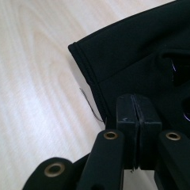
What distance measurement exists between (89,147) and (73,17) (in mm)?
116

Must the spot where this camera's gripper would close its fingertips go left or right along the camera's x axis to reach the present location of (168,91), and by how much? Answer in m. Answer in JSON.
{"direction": "right", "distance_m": 0.022}

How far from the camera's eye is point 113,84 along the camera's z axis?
0.354 ft

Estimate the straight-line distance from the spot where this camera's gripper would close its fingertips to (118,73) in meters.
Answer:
0.02

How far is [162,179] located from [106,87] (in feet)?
0.20

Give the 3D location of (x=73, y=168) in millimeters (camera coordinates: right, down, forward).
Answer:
(-7, 25, 59)

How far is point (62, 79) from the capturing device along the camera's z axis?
139 mm

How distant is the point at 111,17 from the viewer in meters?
0.15

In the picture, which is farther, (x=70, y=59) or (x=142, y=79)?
(x=70, y=59)

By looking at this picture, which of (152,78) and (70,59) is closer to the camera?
(152,78)

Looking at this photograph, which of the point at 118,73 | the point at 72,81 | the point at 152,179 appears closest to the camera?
the point at 152,179

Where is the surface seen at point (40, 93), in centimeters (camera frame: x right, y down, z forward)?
(-4.1, -0.1, 13.8)

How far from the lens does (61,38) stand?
154mm

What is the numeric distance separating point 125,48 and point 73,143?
7.4 centimetres

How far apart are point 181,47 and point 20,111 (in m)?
0.13

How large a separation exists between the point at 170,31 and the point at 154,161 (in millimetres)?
93

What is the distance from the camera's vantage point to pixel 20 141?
0.416 feet

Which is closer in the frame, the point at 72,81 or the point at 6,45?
the point at 72,81

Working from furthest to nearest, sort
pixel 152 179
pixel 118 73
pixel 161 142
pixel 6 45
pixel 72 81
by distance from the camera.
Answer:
pixel 6 45
pixel 72 81
pixel 118 73
pixel 152 179
pixel 161 142

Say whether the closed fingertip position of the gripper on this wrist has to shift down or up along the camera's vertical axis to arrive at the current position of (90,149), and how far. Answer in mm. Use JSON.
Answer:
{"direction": "down", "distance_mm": 29}

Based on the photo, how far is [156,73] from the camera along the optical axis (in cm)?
10.7

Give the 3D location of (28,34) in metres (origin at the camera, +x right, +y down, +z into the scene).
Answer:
(-0.060, -0.055, 0.164)

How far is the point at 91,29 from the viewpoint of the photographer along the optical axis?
0.15 m

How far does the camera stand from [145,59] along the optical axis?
0.374 feet

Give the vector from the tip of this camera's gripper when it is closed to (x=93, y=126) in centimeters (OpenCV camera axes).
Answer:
(-2.2, 1.4, 0.5)

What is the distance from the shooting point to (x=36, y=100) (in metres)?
0.14
